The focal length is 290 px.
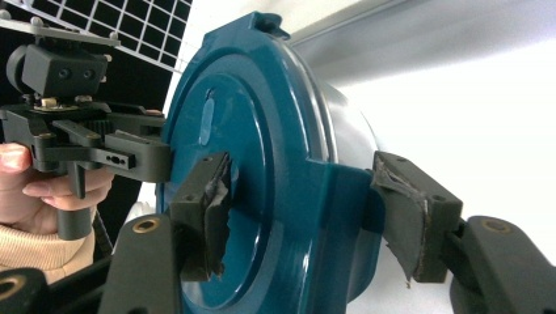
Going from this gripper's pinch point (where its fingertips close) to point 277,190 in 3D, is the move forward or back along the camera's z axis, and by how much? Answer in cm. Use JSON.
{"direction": "back", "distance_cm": 3.3}

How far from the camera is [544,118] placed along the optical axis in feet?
0.343

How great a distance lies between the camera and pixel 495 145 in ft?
0.375

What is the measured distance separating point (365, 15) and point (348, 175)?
0.500 feet

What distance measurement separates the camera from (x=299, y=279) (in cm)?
6.8

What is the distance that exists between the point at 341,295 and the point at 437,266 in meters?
0.025

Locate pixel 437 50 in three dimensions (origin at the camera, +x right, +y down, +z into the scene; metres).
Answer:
(0.080, -0.053, 0.142)

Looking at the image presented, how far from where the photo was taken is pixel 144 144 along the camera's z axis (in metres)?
0.159

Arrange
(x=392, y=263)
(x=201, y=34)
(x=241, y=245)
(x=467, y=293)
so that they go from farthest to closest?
(x=201, y=34) > (x=392, y=263) > (x=241, y=245) > (x=467, y=293)

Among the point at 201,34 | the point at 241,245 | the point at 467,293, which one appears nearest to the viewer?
the point at 467,293

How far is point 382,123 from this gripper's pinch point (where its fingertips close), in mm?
71

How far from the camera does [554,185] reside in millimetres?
99

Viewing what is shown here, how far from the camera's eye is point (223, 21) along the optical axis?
0.346m

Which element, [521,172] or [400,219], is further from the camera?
[521,172]

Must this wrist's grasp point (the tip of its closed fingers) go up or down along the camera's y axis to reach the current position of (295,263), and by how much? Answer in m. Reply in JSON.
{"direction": "down", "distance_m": 0.020}

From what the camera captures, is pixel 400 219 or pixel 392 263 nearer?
pixel 400 219

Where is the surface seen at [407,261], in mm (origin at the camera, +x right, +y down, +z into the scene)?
(34, 28, 75)

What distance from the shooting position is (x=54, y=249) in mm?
243

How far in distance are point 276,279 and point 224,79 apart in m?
0.077

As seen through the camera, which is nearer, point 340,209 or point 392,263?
point 340,209

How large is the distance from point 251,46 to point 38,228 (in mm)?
257

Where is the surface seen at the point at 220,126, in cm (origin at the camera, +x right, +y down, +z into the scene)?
(-2.3, -1.2, 11.5)

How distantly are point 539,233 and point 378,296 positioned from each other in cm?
7.0

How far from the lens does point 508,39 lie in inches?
4.71

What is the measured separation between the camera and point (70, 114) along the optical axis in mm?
195

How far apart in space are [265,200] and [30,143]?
16.4 centimetres

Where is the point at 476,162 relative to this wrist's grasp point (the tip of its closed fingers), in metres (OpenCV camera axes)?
(0.074, -0.004, 0.005)
